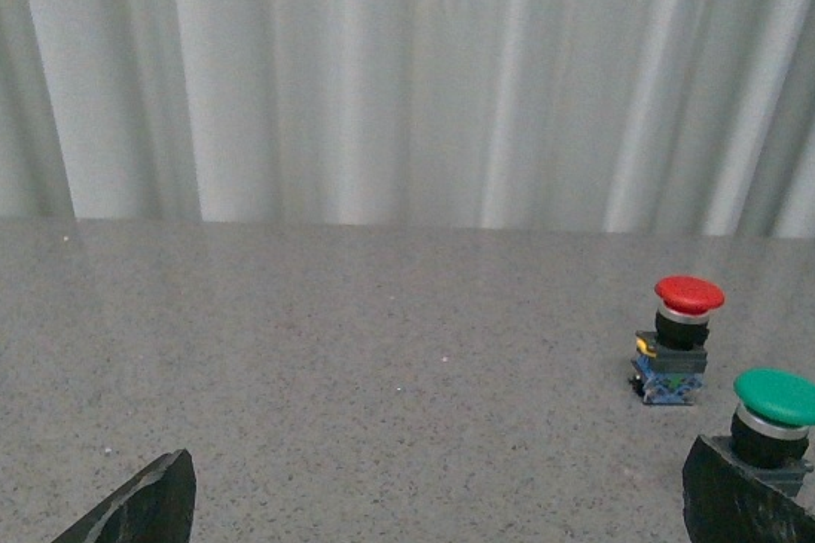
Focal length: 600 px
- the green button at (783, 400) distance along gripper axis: 13.3 centimetres
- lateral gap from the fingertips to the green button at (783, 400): right by 17.1 centimetres
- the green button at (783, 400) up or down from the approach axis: down
